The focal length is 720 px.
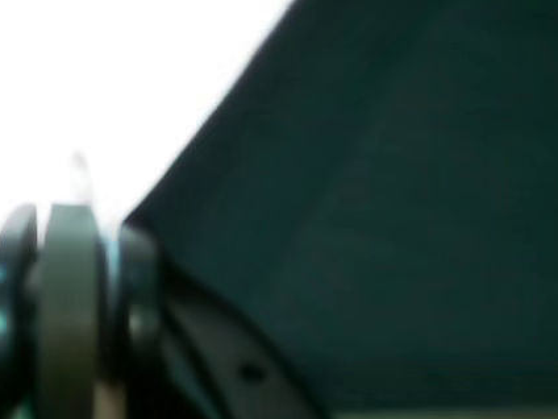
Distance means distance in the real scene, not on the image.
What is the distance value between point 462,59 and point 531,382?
2.53 inches

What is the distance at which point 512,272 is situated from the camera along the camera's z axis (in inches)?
6.14

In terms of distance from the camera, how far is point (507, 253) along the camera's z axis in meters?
0.156

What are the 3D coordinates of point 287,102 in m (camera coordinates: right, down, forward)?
(0.001, -0.021, 0.155)

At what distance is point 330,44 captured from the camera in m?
0.154

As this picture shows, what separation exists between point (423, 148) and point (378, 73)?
17 mm

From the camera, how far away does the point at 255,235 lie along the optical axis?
158mm

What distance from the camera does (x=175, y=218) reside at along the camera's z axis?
6.22 inches

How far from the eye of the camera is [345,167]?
0.156m

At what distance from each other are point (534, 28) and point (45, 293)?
0.350 ft

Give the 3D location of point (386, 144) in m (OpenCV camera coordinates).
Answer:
(0.020, -0.012, 0.156)

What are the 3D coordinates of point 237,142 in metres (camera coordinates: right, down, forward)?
(-0.009, -0.013, 0.155)

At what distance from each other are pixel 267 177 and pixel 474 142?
0.039 metres

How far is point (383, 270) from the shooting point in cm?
15.7

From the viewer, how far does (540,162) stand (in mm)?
155

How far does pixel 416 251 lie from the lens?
15.6 centimetres
